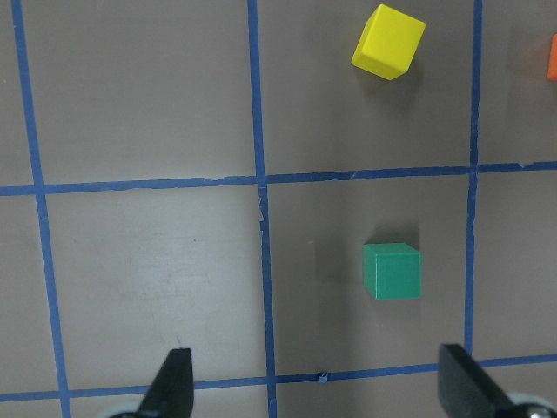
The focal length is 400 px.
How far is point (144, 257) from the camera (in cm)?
44.8
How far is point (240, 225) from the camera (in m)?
0.45
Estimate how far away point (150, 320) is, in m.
0.46
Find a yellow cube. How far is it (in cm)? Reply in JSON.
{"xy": [387, 40], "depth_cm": 38.5}
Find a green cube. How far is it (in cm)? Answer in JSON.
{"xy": [391, 271], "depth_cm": 41.6}
